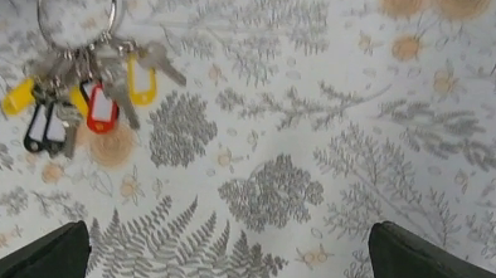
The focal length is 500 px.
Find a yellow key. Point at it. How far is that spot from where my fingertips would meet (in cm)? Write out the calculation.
Where the fingertips would meet: pixel (230, 232), depth ≈ 14.9 cm
Yellow key: pixel (19, 98), depth ≈ 43.4 cm
Ahead = object depth − fingertip depth = 43.4 − 14.9 = 28.5 cm
Right of the fingertips ≈ -18.8 cm
Down from the fingertips ≈ -8.2 cm
Straight-line distance = √(ahead² + right² + down²) = √(28.5² + (-18.8)² + (-8.2)²) = 35.1 cm
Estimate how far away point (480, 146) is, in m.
0.33
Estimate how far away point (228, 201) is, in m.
0.36
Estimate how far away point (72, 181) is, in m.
0.40
